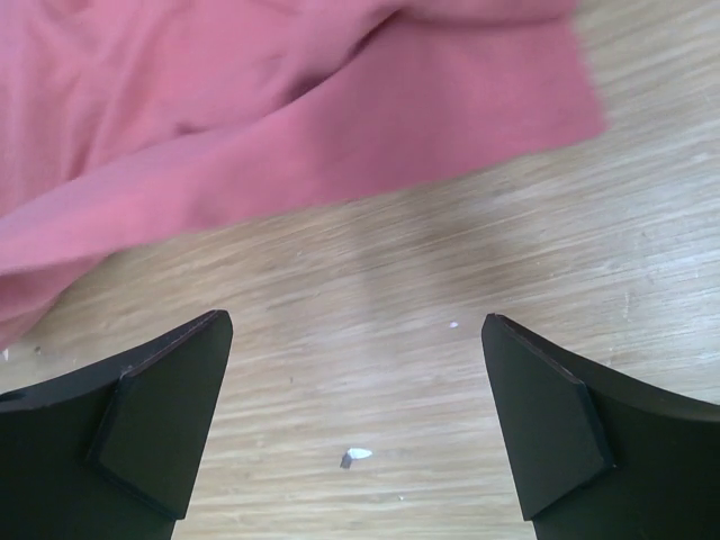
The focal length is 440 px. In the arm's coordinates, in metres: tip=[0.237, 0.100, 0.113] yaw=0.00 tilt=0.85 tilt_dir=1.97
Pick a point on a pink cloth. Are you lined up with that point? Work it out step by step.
Pink cloth: at (161, 118)
Where the gripper would land if lowered straight down: (432, 284)
Error right in the image: about -0.188 m
Error up in the image: about 0.104 m
Image right, in the arm's axes = (cos(yaw), sin(yaw)) = (cos(0.00), sin(0.00)) = (1.000, 0.000)
Image up, in the arm's axes = (-sin(yaw), cos(yaw)) = (0.000, 1.000)
Move = error right * image right + error up * image up = -0.188 * (1.000, 0.000) + 0.104 * (0.000, 1.000) = (-0.188, 0.104) m
Target = tip + move = (0.237, 0.100) + (-0.188, 0.104) = (0.049, 0.204) m
Length of the move = sqrt((-0.188)^2 + 0.104^2) = 0.215 m
Lined up (within 0.02 m)? 0.215 >= 0.02, so no
